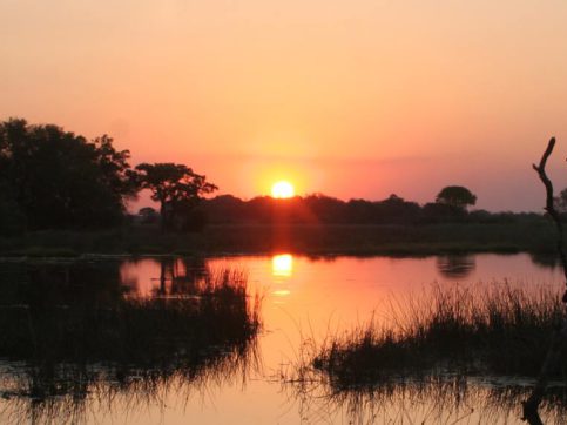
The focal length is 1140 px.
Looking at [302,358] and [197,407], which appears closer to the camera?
[197,407]

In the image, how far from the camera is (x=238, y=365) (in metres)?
13.6

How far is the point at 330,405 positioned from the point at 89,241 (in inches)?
1759

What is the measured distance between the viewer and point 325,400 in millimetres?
11227

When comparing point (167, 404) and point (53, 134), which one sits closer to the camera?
point (167, 404)

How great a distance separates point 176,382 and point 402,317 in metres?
6.98

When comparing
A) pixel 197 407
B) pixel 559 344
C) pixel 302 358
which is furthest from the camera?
pixel 302 358

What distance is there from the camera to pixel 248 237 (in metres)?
68.4

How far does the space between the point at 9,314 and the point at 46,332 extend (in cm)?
250

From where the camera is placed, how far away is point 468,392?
37.1 feet

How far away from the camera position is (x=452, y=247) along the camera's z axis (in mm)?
55067

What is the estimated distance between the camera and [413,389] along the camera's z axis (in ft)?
37.9

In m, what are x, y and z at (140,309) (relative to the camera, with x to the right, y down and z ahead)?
(-2.01, 1.36, 16.11)

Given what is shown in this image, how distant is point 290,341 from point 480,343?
320cm

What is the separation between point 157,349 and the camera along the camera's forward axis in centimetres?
1407

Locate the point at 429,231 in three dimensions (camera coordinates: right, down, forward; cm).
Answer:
(946, 126, 7381)

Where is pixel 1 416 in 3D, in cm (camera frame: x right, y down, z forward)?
(-256, 185, 1049)

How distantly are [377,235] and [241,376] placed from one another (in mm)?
58988

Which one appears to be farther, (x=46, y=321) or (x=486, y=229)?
(x=486, y=229)

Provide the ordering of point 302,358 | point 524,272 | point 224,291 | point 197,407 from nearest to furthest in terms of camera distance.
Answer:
point 197,407 → point 302,358 → point 224,291 → point 524,272

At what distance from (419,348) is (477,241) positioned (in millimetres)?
48435

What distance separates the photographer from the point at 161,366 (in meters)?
13.1

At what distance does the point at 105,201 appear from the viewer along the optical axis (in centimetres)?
7054
